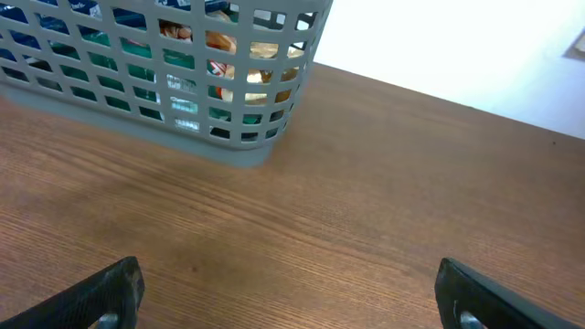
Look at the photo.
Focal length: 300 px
Depth-wise, pixel [455, 44] or pixel [517, 302]: which comes first?
That would be pixel [517, 302].
Find the depth of pixel [382, 251]. Use cm. No need to be exact.
Roughly 29 centimeters.
Which is the more faraway one, pixel [357, 209] or the container at [164, 91]?
The farther one is pixel [357, 209].
So how far away from us is pixel [399, 315] in this picture, in cm? No need to be exact.
Looks like 24 centimeters.
